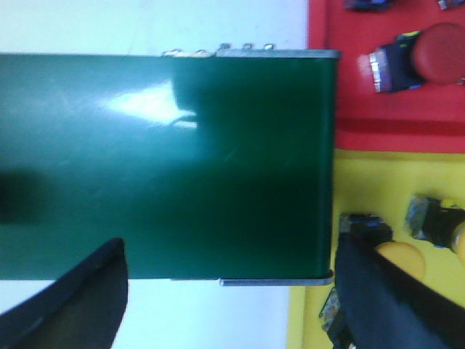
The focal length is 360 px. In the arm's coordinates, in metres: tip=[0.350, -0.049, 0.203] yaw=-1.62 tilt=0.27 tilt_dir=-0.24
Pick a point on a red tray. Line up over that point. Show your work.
Red tray: at (422, 120)
Where the gripper would land: (227, 197)
Gap right in the picture: about 0.166 m
Gap up in the picture: about 0.049 m
Picture right, in the arm's axes = (cos(yaw), sin(yaw)) = (cos(-1.62), sin(-1.62)) = (-0.049, -0.999)
Picture up, in the arm's axes = (-sin(yaw), cos(yaw)) = (0.999, -0.049)
Move = gap right * picture right + gap up * picture up = 0.166 * (-0.049, -0.999) + 0.049 * (0.999, -0.049) = (0.041, -0.168) m
New position = tip + move = (0.350, -0.049) + (0.041, -0.168) = (0.391, -0.217) m
Length of the move = sqrt(0.041^2 + (-0.168)^2) = 0.173 m
Lined up to begin with (within 0.02 m)? 0.173 >= 0.02, so no
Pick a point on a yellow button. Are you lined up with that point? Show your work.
Yellow button: at (404, 254)
Where the gripper would land: (227, 197)
Gap right in the picture: about 0.115 m
Gap up in the picture: about -0.040 m
Picture right, in the arm's axes = (cos(yaw), sin(yaw)) = (cos(-1.62), sin(-1.62)) = (-0.049, -0.999)
Picture up, in the arm's axes = (-sin(yaw), cos(yaw)) = (0.999, -0.049)
Move = gap right * picture right + gap up * picture up = 0.115 * (-0.049, -0.999) + (-0.040) * (0.999, -0.049) = (-0.046, -0.113) m
New position = tip + move = (0.350, -0.049) + (-0.046, -0.113) = (0.304, -0.162) m
Length of the move = sqrt((-0.046)^2 + (-0.113)^2) = 0.122 m
Lined up (within 0.02 m)? 0.122 >= 0.02, so no
